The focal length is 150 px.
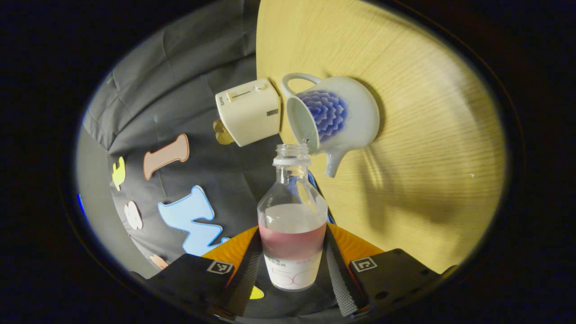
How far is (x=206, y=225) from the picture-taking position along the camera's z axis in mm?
472

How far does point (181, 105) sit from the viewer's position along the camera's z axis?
19.63 inches

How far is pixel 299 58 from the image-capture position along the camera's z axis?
0.566 ft

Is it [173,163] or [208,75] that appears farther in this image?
[173,163]

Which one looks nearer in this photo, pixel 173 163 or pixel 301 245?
pixel 301 245

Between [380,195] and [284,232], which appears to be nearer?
[284,232]

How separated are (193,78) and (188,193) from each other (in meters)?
0.54

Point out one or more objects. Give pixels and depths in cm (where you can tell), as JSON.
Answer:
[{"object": "cream toaster", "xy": [249, 112], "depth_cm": 31.9}, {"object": "clear water bottle", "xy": [292, 225]}, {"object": "white teapot", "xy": [335, 114]}]

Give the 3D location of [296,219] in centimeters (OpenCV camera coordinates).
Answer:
(0.6, 4.8, 10.3)

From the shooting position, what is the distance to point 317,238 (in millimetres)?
107

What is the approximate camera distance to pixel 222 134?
0.40m

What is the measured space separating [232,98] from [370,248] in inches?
15.69

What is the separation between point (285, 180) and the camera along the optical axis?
11.6 cm

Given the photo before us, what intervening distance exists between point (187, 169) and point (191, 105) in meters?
0.36

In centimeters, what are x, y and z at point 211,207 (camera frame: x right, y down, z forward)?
(-31.3, 19.6, 49.3)

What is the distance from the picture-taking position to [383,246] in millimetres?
205

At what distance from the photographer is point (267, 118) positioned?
37.5cm
